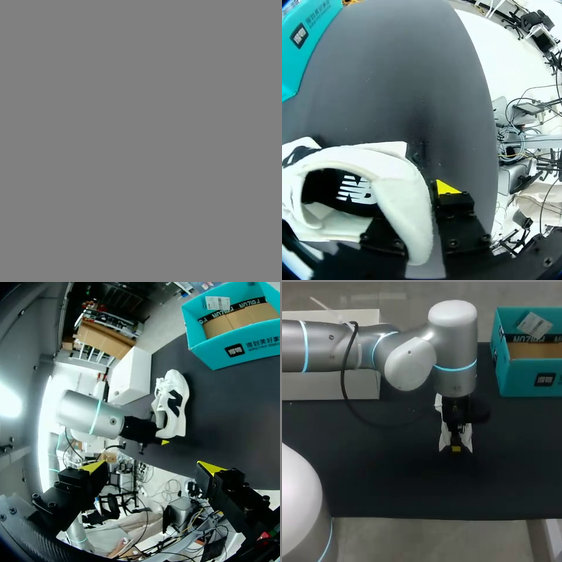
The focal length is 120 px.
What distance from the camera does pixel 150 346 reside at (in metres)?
2.357

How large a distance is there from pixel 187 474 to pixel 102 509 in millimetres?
1951

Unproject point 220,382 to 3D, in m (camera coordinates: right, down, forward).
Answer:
(0.280, -0.142, 0.352)

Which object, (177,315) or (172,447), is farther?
(177,315)

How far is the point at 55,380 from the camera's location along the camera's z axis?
13.469ft

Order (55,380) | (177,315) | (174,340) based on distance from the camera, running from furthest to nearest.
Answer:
(55,380)
(177,315)
(174,340)

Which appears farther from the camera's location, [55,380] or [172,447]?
[55,380]

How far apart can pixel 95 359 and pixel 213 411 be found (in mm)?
5825

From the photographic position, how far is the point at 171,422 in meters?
0.423

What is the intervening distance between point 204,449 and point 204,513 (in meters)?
0.945

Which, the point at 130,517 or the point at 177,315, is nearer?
the point at 130,517

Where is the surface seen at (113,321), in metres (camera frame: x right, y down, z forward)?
(-0.843, -2.814, 2.577)

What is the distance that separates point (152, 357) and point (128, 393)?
11.64 inches

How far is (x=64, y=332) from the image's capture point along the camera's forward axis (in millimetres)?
3361

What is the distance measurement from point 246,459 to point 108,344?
12.858 feet

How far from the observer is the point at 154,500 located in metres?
1.647

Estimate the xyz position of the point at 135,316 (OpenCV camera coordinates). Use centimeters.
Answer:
(-28.9, -360.4, 307.6)

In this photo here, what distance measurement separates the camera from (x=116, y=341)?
2955 mm

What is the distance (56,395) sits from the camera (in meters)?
4.158

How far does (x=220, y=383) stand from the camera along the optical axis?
0.352 metres

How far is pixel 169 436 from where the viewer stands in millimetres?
435

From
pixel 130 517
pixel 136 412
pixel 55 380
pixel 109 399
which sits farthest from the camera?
pixel 55 380

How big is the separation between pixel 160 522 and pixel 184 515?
46.7 centimetres
